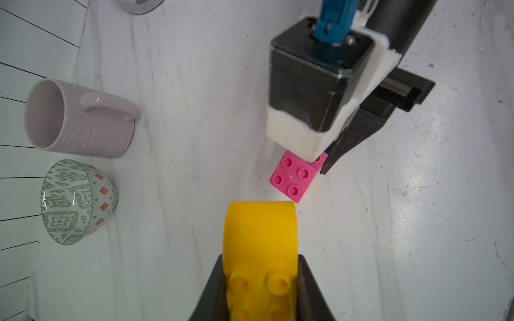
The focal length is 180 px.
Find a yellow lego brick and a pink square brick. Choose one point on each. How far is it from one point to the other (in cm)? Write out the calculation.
Yellow lego brick: pixel (259, 234), depth ≈ 7.4 cm
Pink square brick: pixel (293, 175), depth ≈ 16.0 cm
Difference in the image plane ≈ 3.2 cm
Depth difference = 16.0 − 7.4 = 8.6 cm
Distance = √(difference in the image plane² + depth difference²) = √(3.2² + 8.6²) = 9.2 cm
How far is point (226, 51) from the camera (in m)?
0.257
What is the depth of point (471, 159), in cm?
18.2
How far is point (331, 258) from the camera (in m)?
0.213
